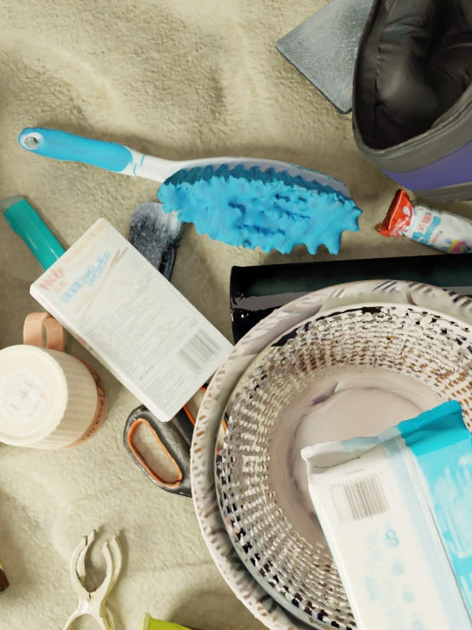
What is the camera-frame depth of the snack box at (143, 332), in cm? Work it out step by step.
Edges: (62, 253), (199, 388)
Real span across the view ≈ 15.8 cm
Span in pixels = √((199 − 62)² + (388 − 253)²) = 192 px
Focal length ≈ 800 px
Depth = focal length × real span / span in pixels = 800 × 15.8 / 192 = 65.8 cm
